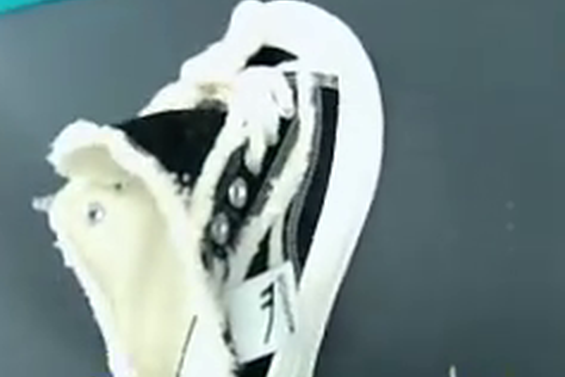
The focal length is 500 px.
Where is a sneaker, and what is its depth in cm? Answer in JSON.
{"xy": [208, 215], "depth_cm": 16.6}
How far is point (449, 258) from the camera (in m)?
0.221
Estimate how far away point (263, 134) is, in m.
0.203
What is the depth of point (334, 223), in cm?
22.7
